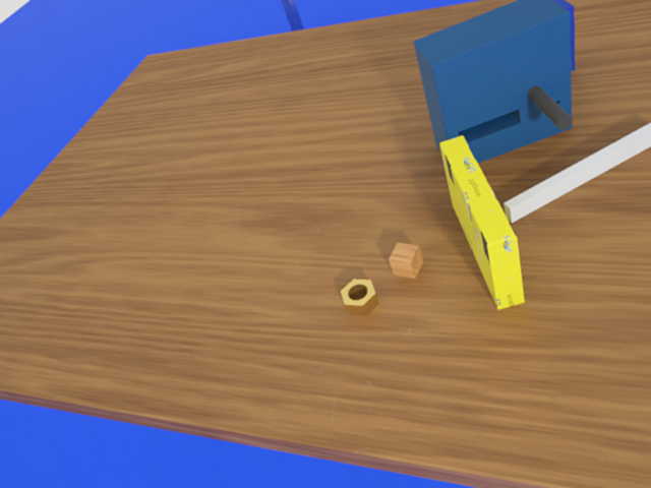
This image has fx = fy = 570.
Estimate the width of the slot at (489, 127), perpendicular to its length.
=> 1.9 cm
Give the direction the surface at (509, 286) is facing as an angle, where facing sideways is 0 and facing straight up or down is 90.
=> 0 degrees
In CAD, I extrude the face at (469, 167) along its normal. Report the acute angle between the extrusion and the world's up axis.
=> 0 degrees
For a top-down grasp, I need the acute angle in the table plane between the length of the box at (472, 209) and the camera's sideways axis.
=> 83 degrees
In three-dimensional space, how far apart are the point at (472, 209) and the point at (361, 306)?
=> 14.1 cm
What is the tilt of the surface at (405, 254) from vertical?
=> 90 degrees
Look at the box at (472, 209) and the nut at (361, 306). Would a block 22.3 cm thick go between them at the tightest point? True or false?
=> false
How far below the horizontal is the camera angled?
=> 42 degrees
